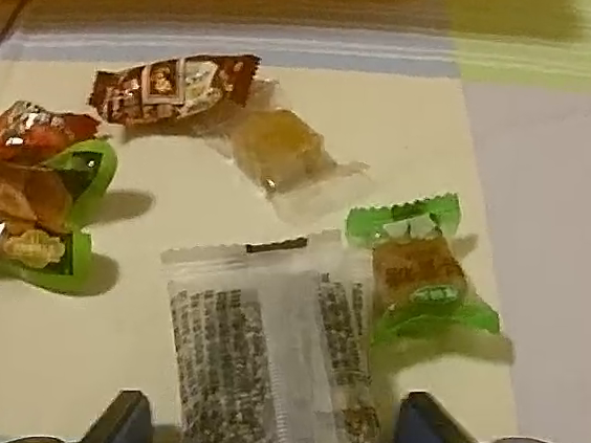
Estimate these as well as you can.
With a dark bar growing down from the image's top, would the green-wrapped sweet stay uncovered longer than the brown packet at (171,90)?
yes
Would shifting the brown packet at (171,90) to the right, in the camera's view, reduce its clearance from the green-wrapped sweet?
yes
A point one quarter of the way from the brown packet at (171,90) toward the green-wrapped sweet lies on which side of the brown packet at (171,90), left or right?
right
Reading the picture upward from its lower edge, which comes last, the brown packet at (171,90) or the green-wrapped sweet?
the brown packet
